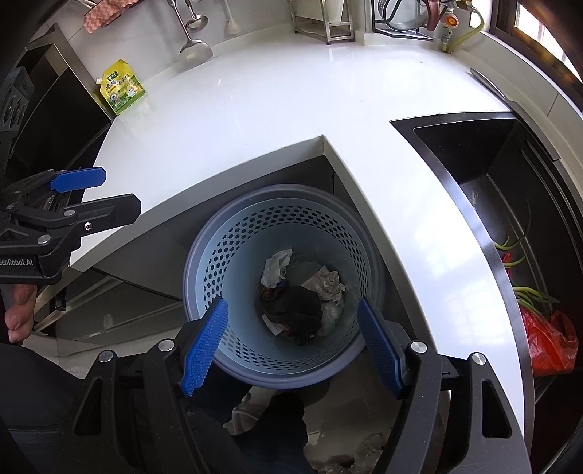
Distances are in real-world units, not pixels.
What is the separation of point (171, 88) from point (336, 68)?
17.30 inches

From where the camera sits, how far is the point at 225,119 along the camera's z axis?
0.987 feet

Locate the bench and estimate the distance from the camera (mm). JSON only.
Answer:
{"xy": [255, 109], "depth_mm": 296}

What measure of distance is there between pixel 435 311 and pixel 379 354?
116 millimetres

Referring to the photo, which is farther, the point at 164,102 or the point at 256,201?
the point at 164,102

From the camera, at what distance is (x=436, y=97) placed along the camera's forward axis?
26.0 centimetres

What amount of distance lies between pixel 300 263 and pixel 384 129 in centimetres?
35.0

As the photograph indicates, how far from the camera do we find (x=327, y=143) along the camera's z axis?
0.25 meters

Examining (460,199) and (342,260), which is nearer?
(460,199)

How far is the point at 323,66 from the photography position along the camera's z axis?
331mm

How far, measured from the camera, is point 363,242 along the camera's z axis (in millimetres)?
272

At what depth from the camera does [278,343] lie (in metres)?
0.41

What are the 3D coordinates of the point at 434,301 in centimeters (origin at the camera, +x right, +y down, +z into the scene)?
(12.4, 4.6, 16.4)

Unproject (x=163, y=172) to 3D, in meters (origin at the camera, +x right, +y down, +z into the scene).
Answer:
(-0.193, -0.114, 0.280)

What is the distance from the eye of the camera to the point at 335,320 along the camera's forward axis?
1.489ft

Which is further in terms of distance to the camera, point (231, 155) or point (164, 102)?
point (164, 102)

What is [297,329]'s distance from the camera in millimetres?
435

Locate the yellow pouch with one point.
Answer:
(122, 91)

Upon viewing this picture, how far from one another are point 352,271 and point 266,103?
31.1 cm
